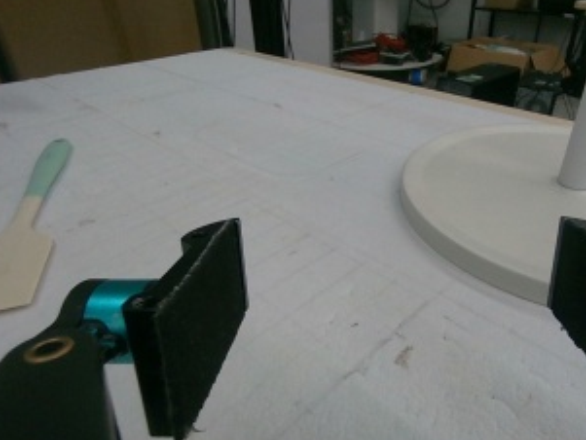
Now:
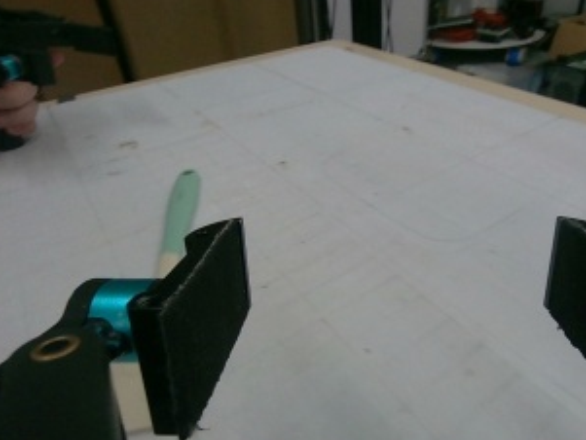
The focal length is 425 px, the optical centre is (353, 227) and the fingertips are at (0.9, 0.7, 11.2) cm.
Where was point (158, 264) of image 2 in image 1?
[19, 207]
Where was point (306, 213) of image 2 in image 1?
[173, 165]
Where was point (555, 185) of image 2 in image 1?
[395, 136]
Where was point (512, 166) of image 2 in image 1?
[363, 126]
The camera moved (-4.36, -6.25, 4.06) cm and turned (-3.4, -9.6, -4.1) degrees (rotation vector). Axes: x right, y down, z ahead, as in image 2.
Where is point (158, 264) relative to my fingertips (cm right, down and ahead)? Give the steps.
Match in image 1: (19, 207)
Lens distortion: small
Without the rotation = (19, 207) rotated by (3.4, 9.6, 4.1) degrees = (123, 166)
Parallax in y = 166 - 264 = -98 px
Pixels from centre = 166 - 227 = -61 px
Depth = (focal length * move down - pixels from centre * move ahead) / parallax = (425 * (-6.25) - (-61) * 4.06) / (-98) = (-2656.25 - (-247.66)) / (-98) = -2408.59 / (-98) = 24.6 cm
Right of the camera = (x - centre x) * depth / focal length = (158 - 353) * 24.6 / 425 = -11.3 cm
Down from the camera = (y - centre y) * depth / focal length = (264 - 227) * 24.6 / 425 = 2.1 cm
From the fingertips = (right, down, depth) - fingertips = (-11.3, 2.1, 24.6) - (0.9, 0.7, 11.2) = (-12.2, 1.4, 13.4) cm
Between the fingers? no
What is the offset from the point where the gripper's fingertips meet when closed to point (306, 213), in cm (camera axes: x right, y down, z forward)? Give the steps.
Match in image 1: (173, 165)
Lens distortion: small
Without the rotation = (173, 165) rotated by (3.4, 9.6, 4.1) degrees = (256, 133)
Parallax in y = 133 - 213 = -80 px
Pixels from centre = 133 - 227 = -94 px
Depth = (focal length * move down - pixels from centre * move ahead) / parallax = (425 * (-6.25) - (-94) * 4.06) / (-80) = (-2656.25 - (-381.64)) / (-80) = -2274.61 / (-80) = 28.4 cm
Right of the camera = (x - centre x) * depth / focal length = (306 - 353) * 28.4 / 425 = -3.1 cm
Down from the camera = (y - centre y) * depth / focal length = (213 - 227) * 28.4 / 425 = -0.9 cm
From the fingertips = (right, down, depth) - fingertips = (-3.1, -0.9, 28.4) - (0.9, 0.7, 11.2) = (-4.0, -1.6, 17.2) cm
Between the fingers? no
